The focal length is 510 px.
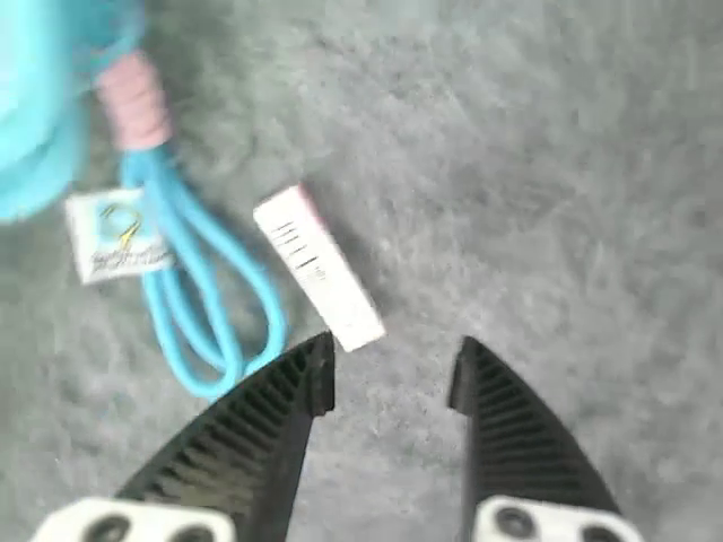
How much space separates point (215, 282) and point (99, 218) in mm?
45

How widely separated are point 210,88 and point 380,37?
59 millimetres

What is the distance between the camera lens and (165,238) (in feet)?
0.600

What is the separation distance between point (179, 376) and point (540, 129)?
0.160 m

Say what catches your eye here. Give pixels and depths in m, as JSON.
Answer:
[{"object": "small white-and-pink eraser", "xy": [318, 272], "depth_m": 0.181}]

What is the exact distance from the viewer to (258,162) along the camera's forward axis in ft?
0.582

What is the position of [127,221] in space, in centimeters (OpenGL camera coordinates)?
(-8.7, 1.8, -18.1)

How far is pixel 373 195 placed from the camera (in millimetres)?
181

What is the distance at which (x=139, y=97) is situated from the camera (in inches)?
6.42

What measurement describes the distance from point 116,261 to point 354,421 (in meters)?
0.108

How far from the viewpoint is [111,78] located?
159mm

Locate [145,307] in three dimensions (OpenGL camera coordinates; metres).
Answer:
(-0.085, -0.014, -0.191)

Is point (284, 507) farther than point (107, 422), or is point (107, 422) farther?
point (107, 422)

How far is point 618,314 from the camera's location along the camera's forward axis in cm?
19.3

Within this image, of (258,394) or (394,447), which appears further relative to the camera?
(394,447)

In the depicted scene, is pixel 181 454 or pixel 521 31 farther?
pixel 521 31

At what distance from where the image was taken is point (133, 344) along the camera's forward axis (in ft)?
0.639

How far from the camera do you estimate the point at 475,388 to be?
0.112 meters
